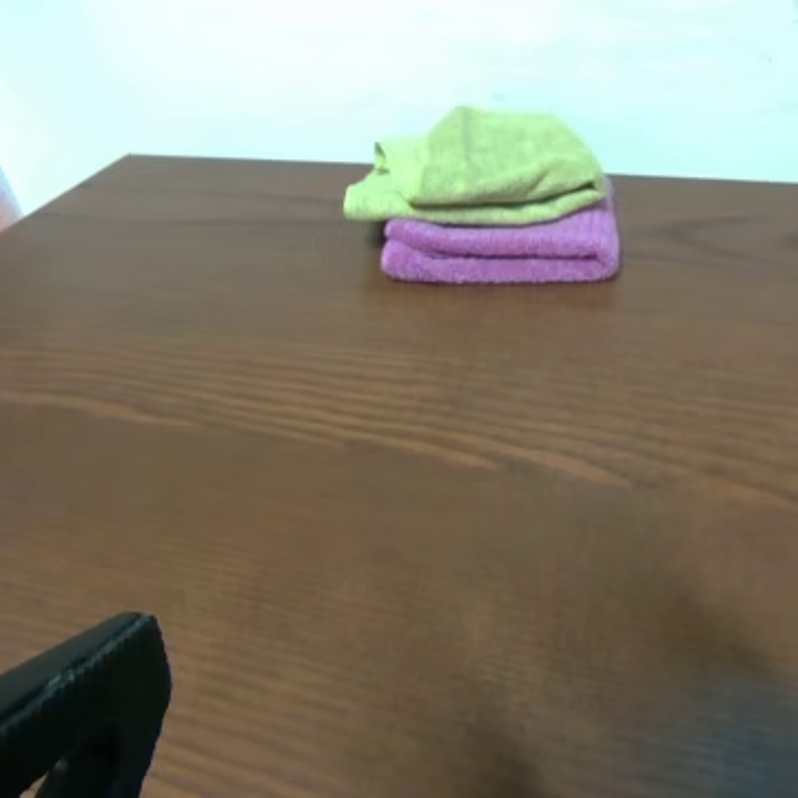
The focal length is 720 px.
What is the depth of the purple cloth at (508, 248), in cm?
45.0
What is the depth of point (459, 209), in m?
0.453
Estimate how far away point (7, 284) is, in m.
0.499
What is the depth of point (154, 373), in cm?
40.6
